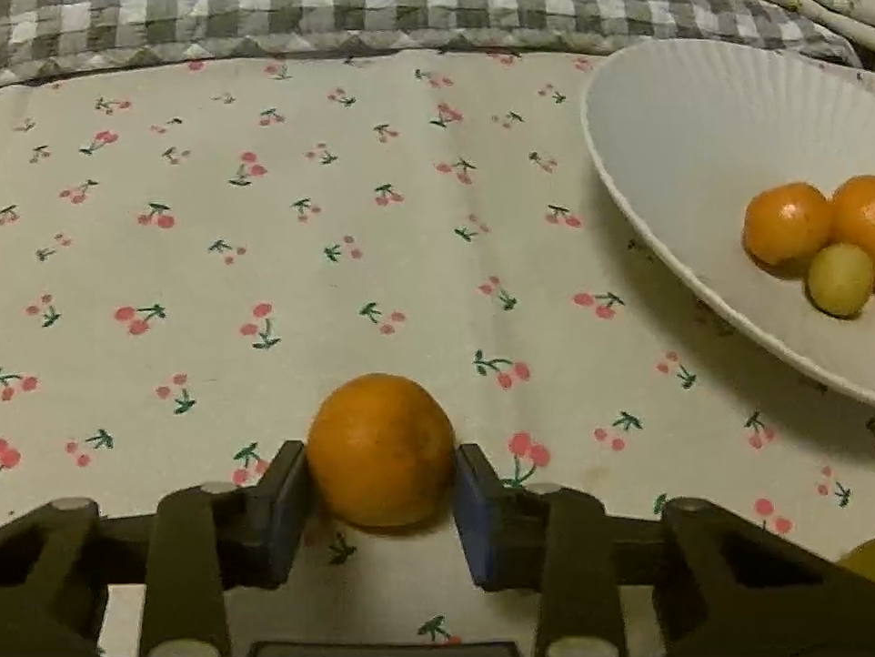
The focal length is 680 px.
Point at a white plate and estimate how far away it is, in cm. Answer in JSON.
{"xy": [682, 116], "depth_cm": 26.1}
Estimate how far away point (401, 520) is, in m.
0.15
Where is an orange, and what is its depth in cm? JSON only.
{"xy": [380, 448], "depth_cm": 14.1}
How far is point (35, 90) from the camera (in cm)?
30.4
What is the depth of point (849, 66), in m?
0.33
